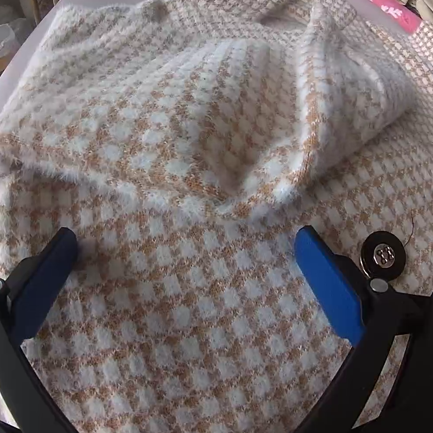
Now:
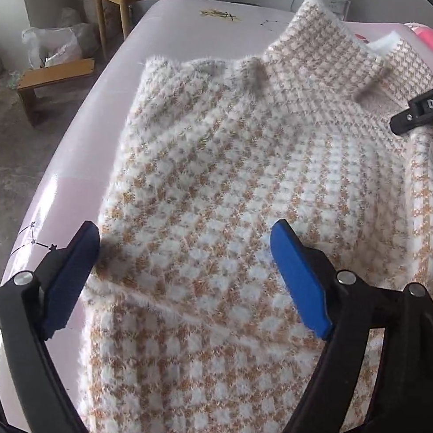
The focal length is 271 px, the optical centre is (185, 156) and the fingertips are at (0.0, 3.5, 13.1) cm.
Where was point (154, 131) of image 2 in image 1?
[55, 51]
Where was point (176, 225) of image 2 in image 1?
[61, 94]
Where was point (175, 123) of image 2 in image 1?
[74, 44]
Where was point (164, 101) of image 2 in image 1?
[66, 32]
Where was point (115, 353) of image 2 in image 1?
[10, 229]
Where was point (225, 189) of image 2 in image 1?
[111, 73]
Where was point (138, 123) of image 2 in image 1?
[43, 50]
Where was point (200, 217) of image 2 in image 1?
[83, 88]
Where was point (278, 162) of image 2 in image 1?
[165, 57]
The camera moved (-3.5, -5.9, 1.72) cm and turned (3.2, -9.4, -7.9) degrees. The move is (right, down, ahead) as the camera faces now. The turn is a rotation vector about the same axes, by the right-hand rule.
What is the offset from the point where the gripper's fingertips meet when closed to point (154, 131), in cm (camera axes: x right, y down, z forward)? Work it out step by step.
In image 1: (55, 51)
Lens distortion: too large to triangulate
Estimated depth: about 16.9 cm
Right of the camera = (x - centre x) * depth / focal length = (154 - 185) * 16.9 / 271 = -1.9 cm
Down from the camera = (y - centre y) * depth / focal length = (131 - 156) * 16.9 / 271 = -1.6 cm
From the fingertips = (right, down, depth) - fingertips = (-1.9, -1.6, 16.9) - (0.0, 3.5, 13.1) = (-1.9, -5.1, 3.8) cm
Would closing now pinch that exact spot? no
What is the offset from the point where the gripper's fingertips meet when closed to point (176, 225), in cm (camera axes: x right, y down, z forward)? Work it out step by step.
In image 1: (61, 94)
Lens distortion: large, but it has little effect on this depth
With the camera's turn undone = (61, 94) rotated by (-3.2, 9.4, 7.9) degrees = (120, 100)
Parallax in y = 100 - 225 = -125 px
Pixels from centre = 100 - 156 = -56 px
Depth = (focal length * move down - pixels from centre * move ahead) / parallax = (271 * (-5.9) - (-56) * 1.72) / (-125) = (-1598.9 - (-96.32)) / (-125) = -1502.58 / (-125) = 12.0 cm
Right of the camera = (x - centre x) * depth / focal length = (176 - 185) * 12.0 / 271 = -0.4 cm
Down from the camera = (y - centre y) * depth / focal length = (225 - 156) * 12.0 / 271 = 3.1 cm
From the fingertips = (right, down, depth) - fingertips = (-0.4, 3.1, 12.0) - (0.0, 3.5, 13.1) = (-0.4, -0.4, -1.1) cm
Would closing now pinch that exact spot? yes
